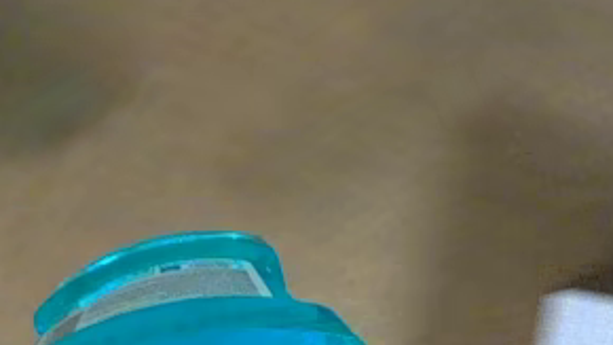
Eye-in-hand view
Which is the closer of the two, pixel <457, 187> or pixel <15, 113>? pixel <15, 113>
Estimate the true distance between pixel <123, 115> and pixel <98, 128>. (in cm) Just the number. 1.3
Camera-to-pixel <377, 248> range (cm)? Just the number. 32.2
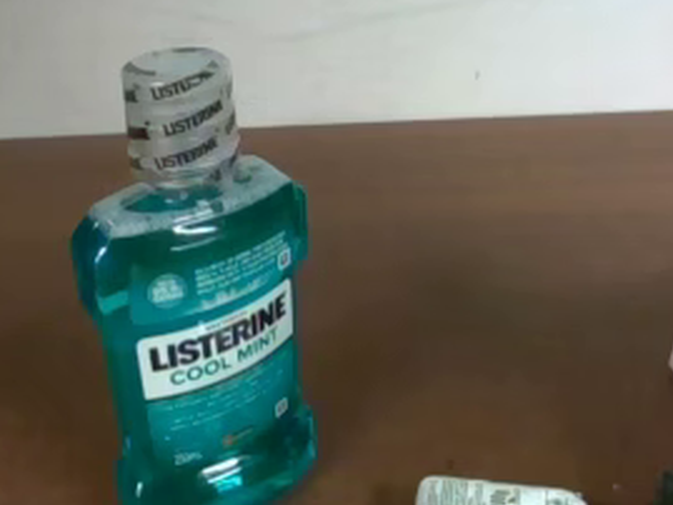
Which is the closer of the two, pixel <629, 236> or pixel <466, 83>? pixel <629, 236>
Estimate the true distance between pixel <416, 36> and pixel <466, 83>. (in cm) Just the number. 5.4
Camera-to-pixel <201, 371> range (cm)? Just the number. 25.7
